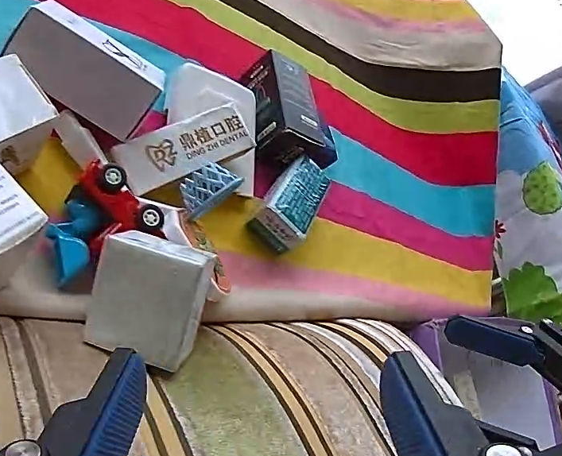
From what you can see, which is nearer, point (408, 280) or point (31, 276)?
point (31, 276)

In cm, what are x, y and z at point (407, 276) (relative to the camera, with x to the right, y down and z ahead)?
(11.1, 4.3, 41.8)

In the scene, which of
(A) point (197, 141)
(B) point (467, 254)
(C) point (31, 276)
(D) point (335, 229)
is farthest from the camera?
(B) point (467, 254)

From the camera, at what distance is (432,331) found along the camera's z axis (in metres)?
0.393

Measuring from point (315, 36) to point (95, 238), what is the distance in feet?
1.331

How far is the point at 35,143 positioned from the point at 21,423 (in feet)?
0.405

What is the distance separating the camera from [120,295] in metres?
0.172

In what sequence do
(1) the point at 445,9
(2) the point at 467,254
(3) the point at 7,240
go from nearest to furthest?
(3) the point at 7,240, (2) the point at 467,254, (1) the point at 445,9

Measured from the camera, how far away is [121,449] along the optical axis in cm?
9.3

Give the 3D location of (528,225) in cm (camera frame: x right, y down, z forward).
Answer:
(37.3, -0.4, 67.1)

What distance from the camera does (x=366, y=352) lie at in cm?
26.7

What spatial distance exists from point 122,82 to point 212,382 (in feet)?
0.488

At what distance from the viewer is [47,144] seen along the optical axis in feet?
0.742

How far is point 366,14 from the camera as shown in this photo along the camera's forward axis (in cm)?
59.1

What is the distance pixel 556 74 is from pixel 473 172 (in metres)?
0.636

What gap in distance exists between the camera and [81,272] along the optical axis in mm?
207

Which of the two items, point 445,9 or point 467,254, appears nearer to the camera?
point 467,254

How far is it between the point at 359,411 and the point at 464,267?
1.145 ft

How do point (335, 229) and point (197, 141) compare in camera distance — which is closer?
point (197, 141)

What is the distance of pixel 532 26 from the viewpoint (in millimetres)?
861

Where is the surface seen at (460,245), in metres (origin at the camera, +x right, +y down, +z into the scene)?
(0.205, 0.019, 0.533)

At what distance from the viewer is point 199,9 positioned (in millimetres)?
383

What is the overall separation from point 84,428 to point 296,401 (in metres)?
0.133
